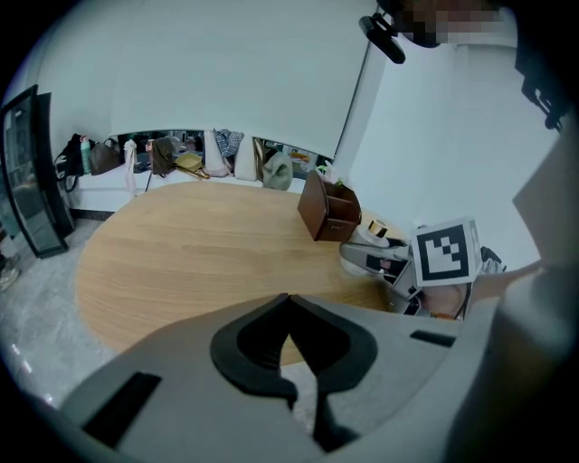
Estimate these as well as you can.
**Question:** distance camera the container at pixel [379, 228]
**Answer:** Somewhere near 20.0 centimeters.

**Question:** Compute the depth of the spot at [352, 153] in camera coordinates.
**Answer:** 80.7 centimeters, roughly.

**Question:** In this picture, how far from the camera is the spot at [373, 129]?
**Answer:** Depth: 68.2 centimeters.

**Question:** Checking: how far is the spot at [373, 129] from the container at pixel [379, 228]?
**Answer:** Around 88.9 centimeters, point to point.

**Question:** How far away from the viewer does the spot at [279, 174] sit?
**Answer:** It's roughly 67.1 centimeters from the lens.

